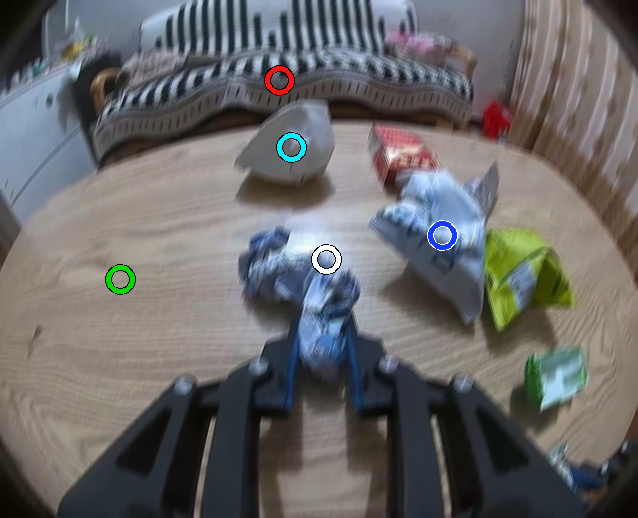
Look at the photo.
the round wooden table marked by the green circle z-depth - 0.145 m.
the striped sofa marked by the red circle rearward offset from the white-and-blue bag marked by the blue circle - 0.539 m.
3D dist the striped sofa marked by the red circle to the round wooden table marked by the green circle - 0.801 m.
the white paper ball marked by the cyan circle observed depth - 0.175 m.
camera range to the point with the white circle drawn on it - 0.121 m.
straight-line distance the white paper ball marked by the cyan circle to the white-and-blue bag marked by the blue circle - 0.127 m.
